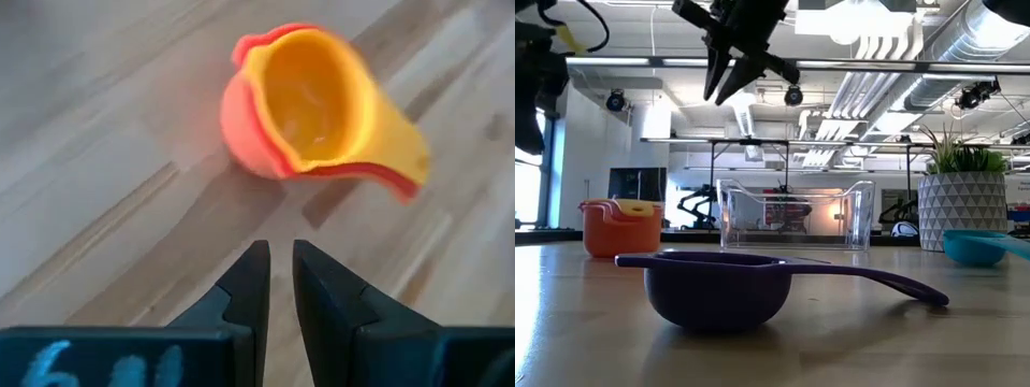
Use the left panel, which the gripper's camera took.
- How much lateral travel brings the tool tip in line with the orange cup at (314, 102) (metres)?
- 0.029 m to the right, more or less.
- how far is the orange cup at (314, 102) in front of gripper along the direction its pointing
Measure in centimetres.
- 13.0 cm.
